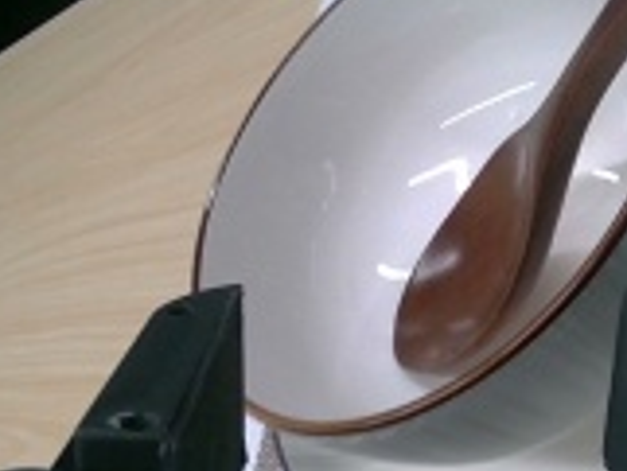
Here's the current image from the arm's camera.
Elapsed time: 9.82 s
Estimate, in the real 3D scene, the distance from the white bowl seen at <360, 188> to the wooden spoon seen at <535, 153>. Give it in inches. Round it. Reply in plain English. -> As the crow flies, the white bowl seen at <360, 188> to the wooden spoon seen at <535, 153> is 2 inches.
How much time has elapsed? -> 9.82 seconds have elapsed.
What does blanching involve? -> Brief boiling, then cooling in ice water.
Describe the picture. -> A brown wooden spoon rests in a tilted white bowl with a brown rim, near a light wood-grain surface, with dark gripper fingers at the edges.
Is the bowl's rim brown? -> Yes, it's brown.
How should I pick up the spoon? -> Grip it by the handle and lift it gently clear of the bowl's rim.
